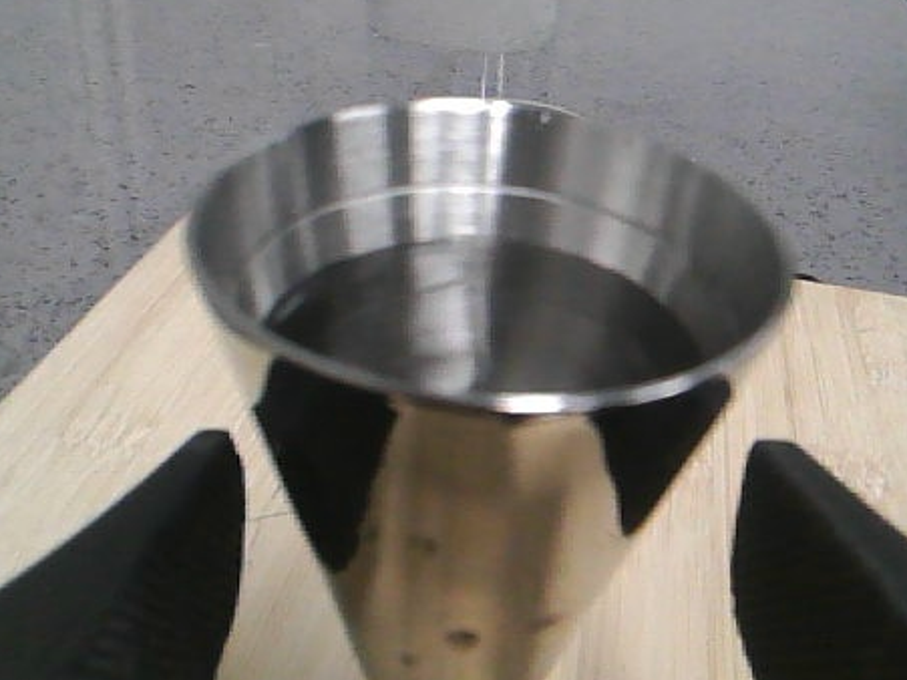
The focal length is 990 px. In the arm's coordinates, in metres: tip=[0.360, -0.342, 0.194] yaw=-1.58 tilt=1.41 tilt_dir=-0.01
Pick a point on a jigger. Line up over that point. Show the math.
Jigger: pixel (489, 310)
Going straight down, the gripper lands at: (494, 503)
Error right in the image ≈ -0.001 m
Error up in the image ≈ 0.020 m
Image right, in the arm's axes = (cos(yaw), sin(yaw)) = (cos(-1.58), sin(-1.58)) = (-0.009, -1.000)
Image up, in the arm's axes = (-sin(yaw), cos(yaw)) = (1.000, -0.009)
Move = error right · image right + error up · image up = -0.001 · (-0.009, -1.000) + 0.020 · (1.000, -0.009) = (0.020, 0.001) m
New position = tip + move = (0.360, -0.342) + (0.020, 0.001) = (0.380, -0.341) m
Length of the move = √(0.020² + 0.001²) = 0.02002 m
Lined up already (within 0.02 m)? 0.02002 ≥ 0.02, so no
